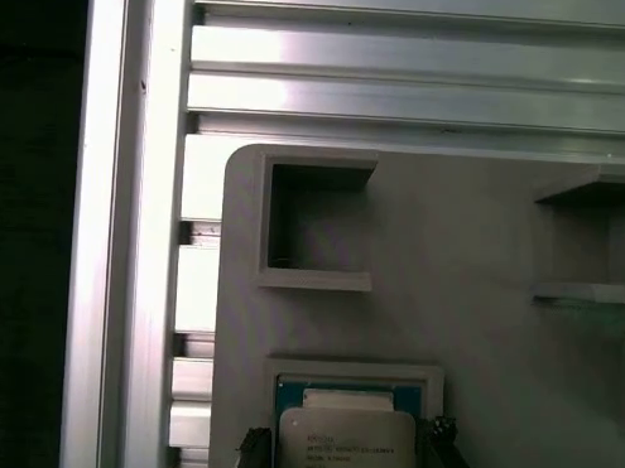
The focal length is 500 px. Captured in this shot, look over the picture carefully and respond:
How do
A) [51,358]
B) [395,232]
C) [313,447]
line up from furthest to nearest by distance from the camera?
[51,358]
[395,232]
[313,447]

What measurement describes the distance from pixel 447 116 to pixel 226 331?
0.361 feet

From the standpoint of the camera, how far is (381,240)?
0.17 m

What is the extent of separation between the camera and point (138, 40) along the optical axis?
0.606 feet

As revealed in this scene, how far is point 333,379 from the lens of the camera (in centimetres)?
15.8

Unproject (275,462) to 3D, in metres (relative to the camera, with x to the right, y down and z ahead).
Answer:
(-0.011, 0.070, 0.151)

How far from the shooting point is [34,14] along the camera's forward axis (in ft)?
3.42

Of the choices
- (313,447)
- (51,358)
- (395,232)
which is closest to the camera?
(313,447)

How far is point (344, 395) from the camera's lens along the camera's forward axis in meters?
0.15

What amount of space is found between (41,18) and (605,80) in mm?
1152

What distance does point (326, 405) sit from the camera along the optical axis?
0.15 m

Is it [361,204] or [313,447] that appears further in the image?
[361,204]

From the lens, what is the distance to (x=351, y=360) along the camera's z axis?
0.17 metres

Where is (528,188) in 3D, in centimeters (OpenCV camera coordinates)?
(7.5, -1.6, 17.4)

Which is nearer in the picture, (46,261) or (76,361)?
(76,361)

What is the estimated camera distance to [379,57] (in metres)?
0.18

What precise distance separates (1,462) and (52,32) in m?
0.88

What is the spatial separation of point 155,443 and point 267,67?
5.54 inches

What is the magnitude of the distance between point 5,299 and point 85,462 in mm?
999

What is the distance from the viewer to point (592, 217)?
0.17 metres

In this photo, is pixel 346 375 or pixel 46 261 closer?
pixel 346 375

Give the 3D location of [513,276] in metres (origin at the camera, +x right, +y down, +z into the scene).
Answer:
(0.070, 0.015, 0.172)

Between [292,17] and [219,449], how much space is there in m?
0.16
